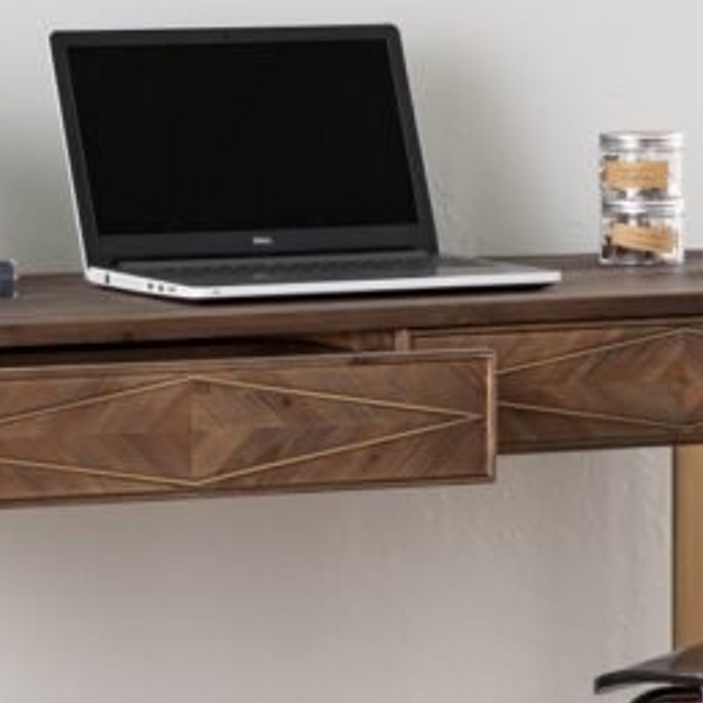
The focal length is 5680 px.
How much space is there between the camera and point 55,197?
5.37 metres

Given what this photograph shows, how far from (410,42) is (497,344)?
0.80 m

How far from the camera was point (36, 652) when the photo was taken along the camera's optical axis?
17.7ft

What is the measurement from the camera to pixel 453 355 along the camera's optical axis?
15.3 feet

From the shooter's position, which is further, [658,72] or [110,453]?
[658,72]

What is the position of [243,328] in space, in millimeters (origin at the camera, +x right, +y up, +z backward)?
(-89, 19, -4677)

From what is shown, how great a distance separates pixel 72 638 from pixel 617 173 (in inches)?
26.9

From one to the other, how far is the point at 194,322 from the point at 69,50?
1.90 ft

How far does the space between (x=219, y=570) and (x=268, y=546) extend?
0.06 metres

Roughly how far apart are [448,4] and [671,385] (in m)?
0.76

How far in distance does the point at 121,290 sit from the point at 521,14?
0.77 m

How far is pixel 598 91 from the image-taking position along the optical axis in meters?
5.69

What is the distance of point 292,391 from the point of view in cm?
457

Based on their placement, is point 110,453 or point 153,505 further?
point 153,505

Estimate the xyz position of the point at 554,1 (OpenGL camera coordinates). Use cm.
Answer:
(20, 35, -565)

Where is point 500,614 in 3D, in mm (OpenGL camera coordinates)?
(149, -265, -5711)

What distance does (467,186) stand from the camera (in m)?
5.62

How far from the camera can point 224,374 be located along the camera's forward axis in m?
4.54

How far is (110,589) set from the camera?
5435 millimetres

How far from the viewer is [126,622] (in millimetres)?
5447

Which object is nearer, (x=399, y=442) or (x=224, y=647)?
(x=399, y=442)
